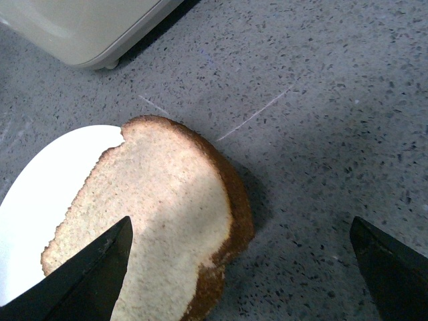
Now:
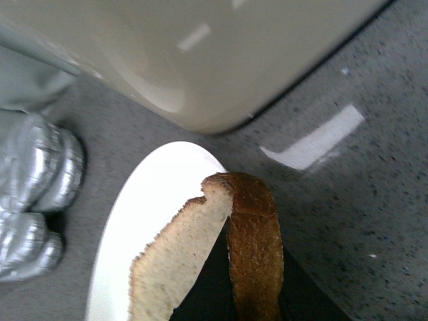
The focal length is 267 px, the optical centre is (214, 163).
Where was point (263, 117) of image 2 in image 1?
[140, 56]
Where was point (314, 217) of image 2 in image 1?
hidden
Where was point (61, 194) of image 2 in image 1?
out of view
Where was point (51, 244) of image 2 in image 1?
out of view
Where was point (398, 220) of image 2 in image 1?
[222, 137]
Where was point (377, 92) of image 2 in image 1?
[226, 30]
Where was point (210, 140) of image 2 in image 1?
[97, 80]
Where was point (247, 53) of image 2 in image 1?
out of view
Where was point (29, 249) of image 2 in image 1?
out of view
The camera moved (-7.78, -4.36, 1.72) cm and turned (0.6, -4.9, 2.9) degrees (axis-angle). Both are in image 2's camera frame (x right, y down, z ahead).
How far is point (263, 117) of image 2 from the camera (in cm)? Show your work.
In image 1: (140, 56)
Lens distortion: small
Corrected for the turn = (140, 56) rotated by (-0.6, 4.9, -2.9) degrees = (159, 65)
Shift in x = 159 - 263 = -104 px
Pixels from centre = 159 - 214 = -55 px
Depth = (focal length × move right - pixels from centre × move ahead) / shift = (267 × (-7.78) - (-55) × 1.72) / (-104) = (-2077.26 - (-94.6)) / (-104) = -1982.66 / (-104) = 19.1 cm
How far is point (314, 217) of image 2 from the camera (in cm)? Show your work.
In image 1: hidden, so can't triangulate
Depth ≈ 15.7 cm
